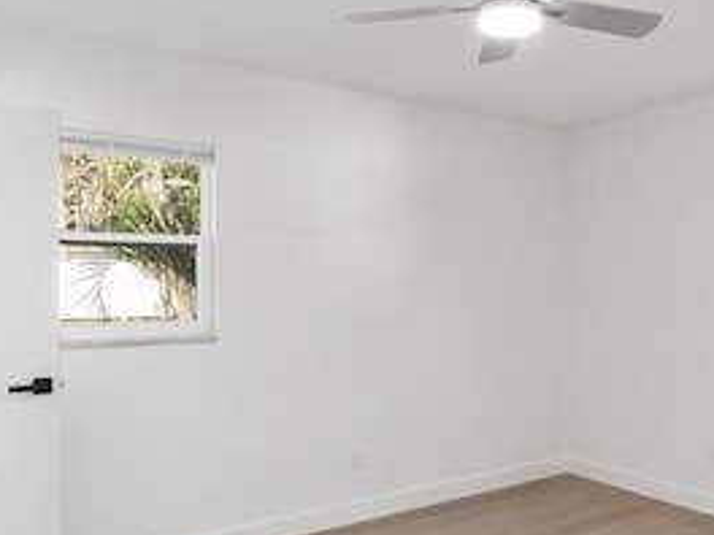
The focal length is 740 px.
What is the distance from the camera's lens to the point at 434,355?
4.51m

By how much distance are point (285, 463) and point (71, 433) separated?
1.04 m

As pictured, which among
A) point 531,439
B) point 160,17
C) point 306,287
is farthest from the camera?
point 531,439

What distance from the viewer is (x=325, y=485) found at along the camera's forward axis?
4.10m

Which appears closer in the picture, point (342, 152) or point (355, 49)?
point (355, 49)

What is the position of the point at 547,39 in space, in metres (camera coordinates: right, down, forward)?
(0.90, -1.05, 3.30)

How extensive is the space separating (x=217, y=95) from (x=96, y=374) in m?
1.46

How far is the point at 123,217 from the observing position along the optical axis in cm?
374

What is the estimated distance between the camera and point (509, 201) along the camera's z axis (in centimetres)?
482

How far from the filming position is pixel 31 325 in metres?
3.20

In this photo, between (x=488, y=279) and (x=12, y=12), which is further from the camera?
(x=488, y=279)

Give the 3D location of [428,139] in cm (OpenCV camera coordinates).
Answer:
(47, -78, 450)

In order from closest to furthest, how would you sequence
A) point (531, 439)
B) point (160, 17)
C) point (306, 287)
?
point (160, 17), point (306, 287), point (531, 439)

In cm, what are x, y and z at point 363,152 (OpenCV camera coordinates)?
(8, -65, 428)

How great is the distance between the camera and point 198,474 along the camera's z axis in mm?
3771

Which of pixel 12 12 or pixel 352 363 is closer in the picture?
pixel 12 12

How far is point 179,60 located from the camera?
379 centimetres

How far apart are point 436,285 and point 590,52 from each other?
171 centimetres

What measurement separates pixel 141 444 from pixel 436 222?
206 cm

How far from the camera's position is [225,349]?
387 centimetres

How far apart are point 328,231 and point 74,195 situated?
4.09 ft

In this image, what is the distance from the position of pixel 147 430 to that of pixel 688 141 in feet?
10.9

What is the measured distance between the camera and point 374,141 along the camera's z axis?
14.2 feet
